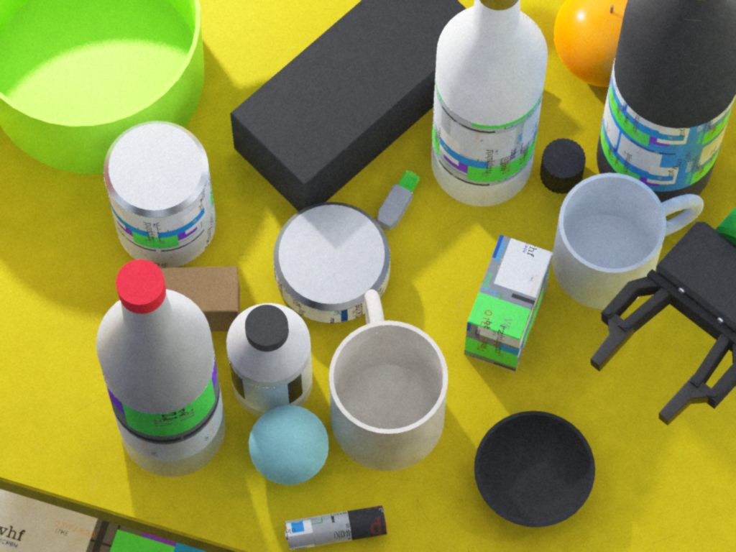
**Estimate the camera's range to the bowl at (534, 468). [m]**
roughly 1.95 m

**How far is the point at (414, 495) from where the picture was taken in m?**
roughly 1.94 m

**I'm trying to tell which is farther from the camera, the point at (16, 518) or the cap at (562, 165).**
the point at (16, 518)

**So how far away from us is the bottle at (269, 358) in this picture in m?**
roughly 1.87 m

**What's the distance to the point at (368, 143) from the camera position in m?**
roughly 1.99 m

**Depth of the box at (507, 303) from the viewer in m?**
roughly 1.92 m

